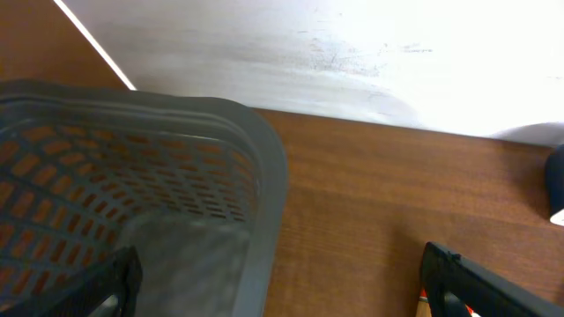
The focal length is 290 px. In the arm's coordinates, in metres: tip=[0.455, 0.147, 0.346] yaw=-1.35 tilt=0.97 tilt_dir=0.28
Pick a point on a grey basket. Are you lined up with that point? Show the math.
Grey basket: at (136, 167)
Going straight down, the gripper lands at: (301, 305)
Gap right in the picture ≈ -0.183 m
Gap up in the picture ≈ 0.134 m
Picture right, in the arm's axes = (cos(yaw), sin(yaw)) = (cos(-1.35), sin(-1.35)) = (0.219, -0.976)
Picture up, in the arm's axes = (-sin(yaw), cos(yaw)) = (0.976, 0.219)
Move = gap right × picture right + gap up × picture up = -0.183 × (0.219, -0.976) + 0.134 × (0.976, 0.219) = (0.091, 0.208) m
Target = tip + move = (0.455, 0.147) + (0.091, 0.208) = (0.546, 0.355) m
Distance to move = √(0.091² + 0.208²) = 0.227 m
Lined up (within 0.02 m)? 0.227 ≥ 0.02, so no
